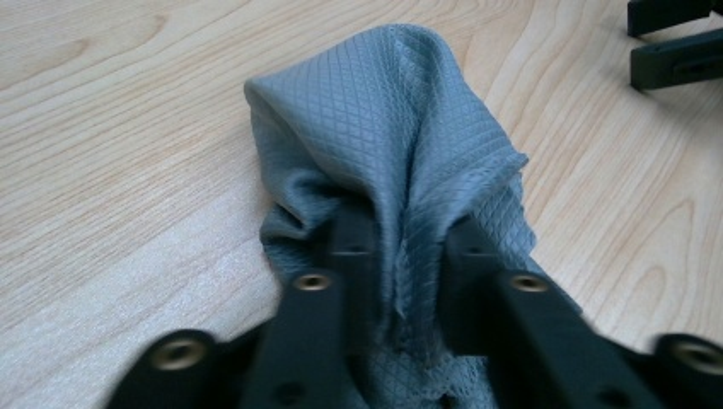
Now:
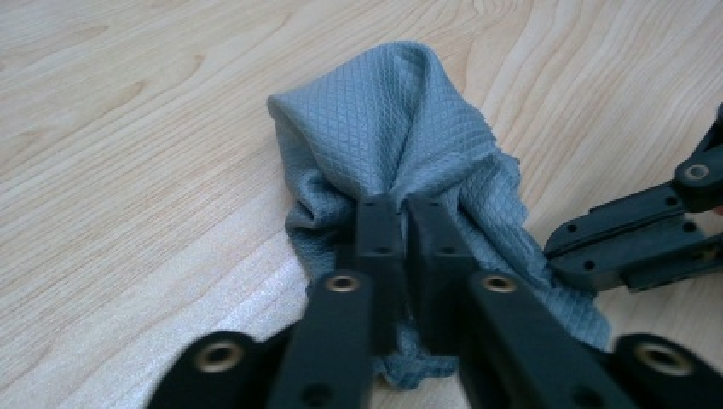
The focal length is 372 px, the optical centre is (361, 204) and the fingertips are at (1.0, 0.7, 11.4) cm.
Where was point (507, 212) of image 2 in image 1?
[513, 237]
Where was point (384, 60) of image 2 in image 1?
[385, 43]
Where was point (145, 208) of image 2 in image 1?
[79, 201]
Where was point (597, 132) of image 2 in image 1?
[597, 147]
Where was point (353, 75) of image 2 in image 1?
[350, 57]
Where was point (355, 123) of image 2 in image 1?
[356, 110]
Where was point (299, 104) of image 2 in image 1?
[284, 90]
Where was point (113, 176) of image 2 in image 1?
[39, 156]
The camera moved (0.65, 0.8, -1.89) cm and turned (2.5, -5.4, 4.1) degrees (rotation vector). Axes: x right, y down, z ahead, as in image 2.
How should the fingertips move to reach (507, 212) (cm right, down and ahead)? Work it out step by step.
Match in image 1: (513, 237)
Lens distortion: small
Corrected for the turn = (513, 237) rotated by (-2.5, 5.4, -4.1) degrees = (559, 242)
Disparity in x = 559 - 507 = 52 px
Pixels from centre = 559 - 361 = 198 px
Depth = (focal length * move right - pixels from centre * move ahead) / disparity = (372 * 0.65 - 198 * (-1.89)) / 52 = (241.8 - (-374.22)) / 52 = 616.02 / 52 = 11.8 cm
Right of the camera = (x - centre x) * depth / focal length = (507 - 361) * 11.8 / 372 = 4.6 cm
Down from the camera = (y - centre y) * depth / focal length = (212 - 204) * 11.8 / 372 = 0.3 cm
From the fingertips = (right, down, depth) - fingertips = (4.6, 0.3, 11.8) - (1.0, 0.7, 11.4) = (3.6, -0.4, 0.4) cm
Is that point where the fingertips would close? maybe
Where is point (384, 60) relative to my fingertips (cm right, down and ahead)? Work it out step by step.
Match in image 1: (385, 43)
Lens distortion: small
Corrected for the turn = (385, 43) rotated by (-2.5, 5.4, -4.1) degrees = (409, 58)
Disparity in x = 409 - 384 = 25 px
Pixels from centre = 409 - 361 = 48 px
Depth = (focal length * move right - pixels from centre * move ahead) / disparity = (372 * 0.65 - 48 * (-1.89)) / 25 = (241.8 - (-90.72)) / 25 = 332.52 / 25 = 13.3 cm
Right of the camera = (x - centre x) * depth / focal length = (384 - 361) * 13.3 / 372 = 0.8 cm
Down from the camera = (y - centre y) * depth / focal length = (60 - 204) * 13.3 / 372 = -5.1 cm
From the fingertips = (right, down, depth) - fingertips = (0.8, -5.1, 13.3) - (1.0, 0.7, 11.4) = (-0.2, -5.8, 1.9) cm
Is that point where the fingertips would close? no
